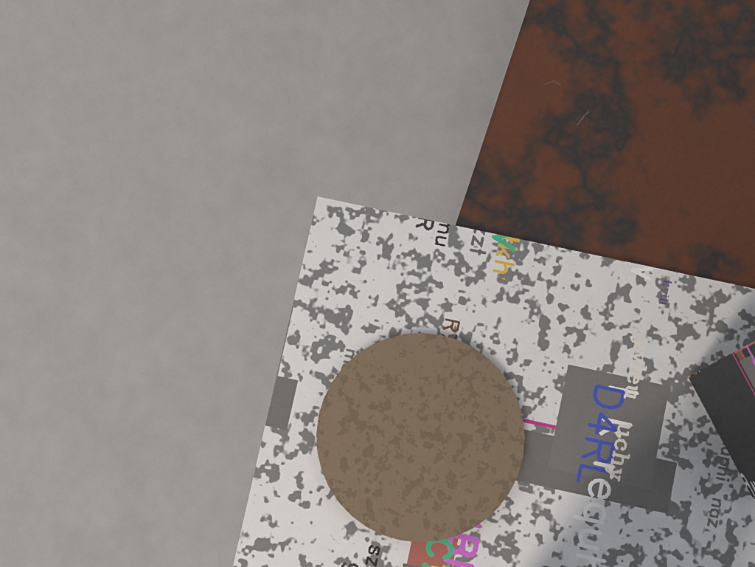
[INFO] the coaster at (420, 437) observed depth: 0.643 metres.
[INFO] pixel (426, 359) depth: 0.648 metres.
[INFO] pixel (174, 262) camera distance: 1.366 metres.
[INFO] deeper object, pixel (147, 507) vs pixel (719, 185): Pixel (147, 507).
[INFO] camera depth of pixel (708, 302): 0.654 metres.
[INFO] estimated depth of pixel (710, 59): 0.673 metres.
